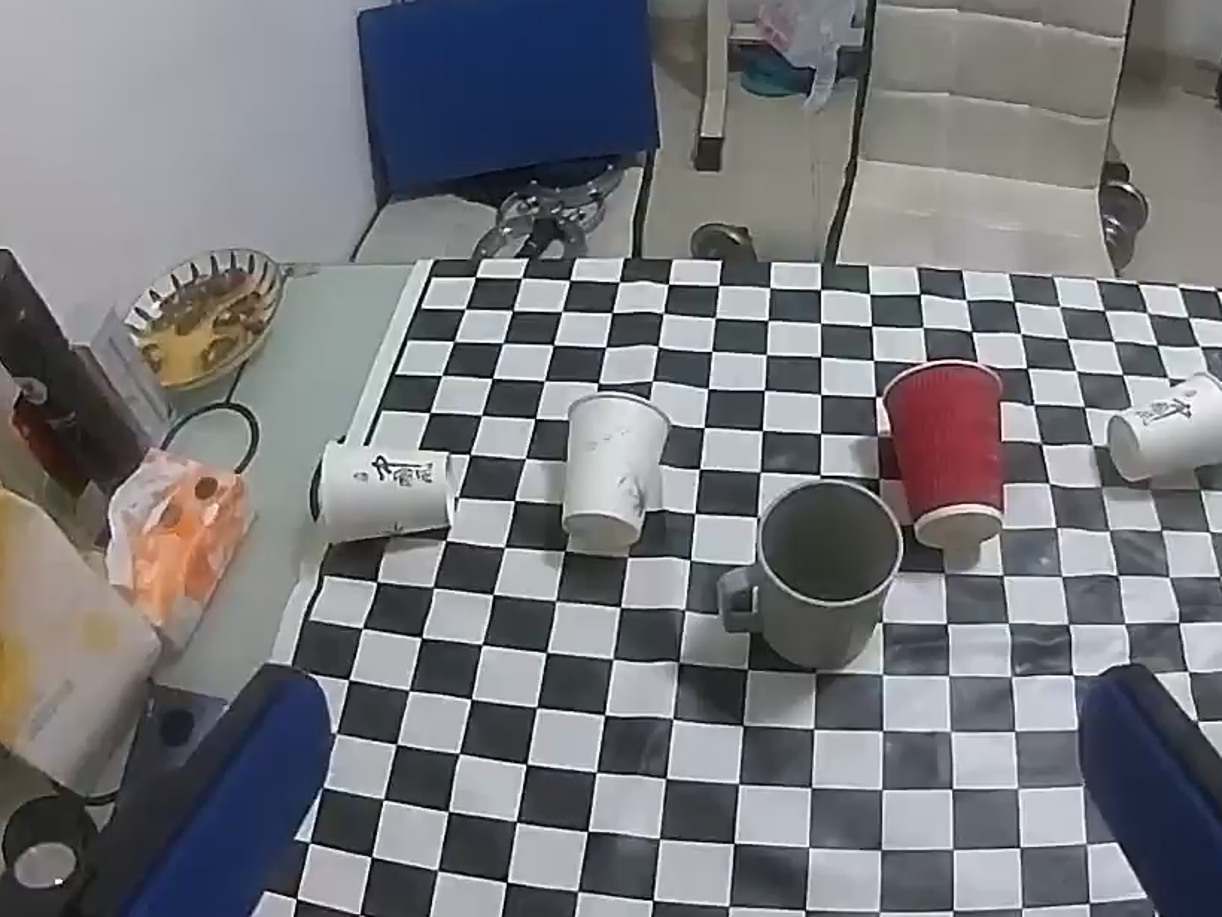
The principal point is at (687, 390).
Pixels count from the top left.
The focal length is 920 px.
(1) Estimate the camera-relative 3D coordinates of the dark bottle. Units: m. Axes: x right, y down, z forward.
Solution: (-0.459, -0.019, 0.527)
